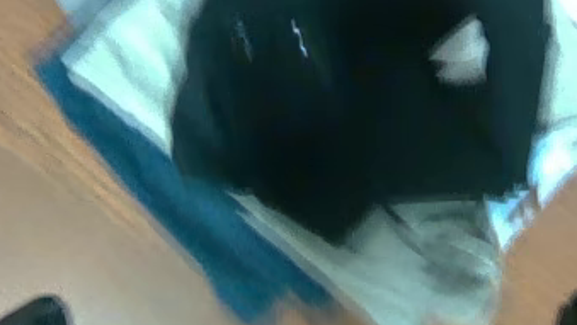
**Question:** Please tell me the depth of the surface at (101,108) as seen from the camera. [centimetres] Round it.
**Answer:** 34 cm

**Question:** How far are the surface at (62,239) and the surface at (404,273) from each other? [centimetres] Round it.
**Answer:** 21 cm

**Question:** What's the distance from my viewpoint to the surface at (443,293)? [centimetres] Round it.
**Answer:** 32 cm

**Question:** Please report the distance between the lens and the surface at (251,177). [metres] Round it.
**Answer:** 0.31 m

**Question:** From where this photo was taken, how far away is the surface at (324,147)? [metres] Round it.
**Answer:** 0.30 m

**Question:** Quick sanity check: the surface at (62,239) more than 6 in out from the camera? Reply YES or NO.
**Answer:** YES

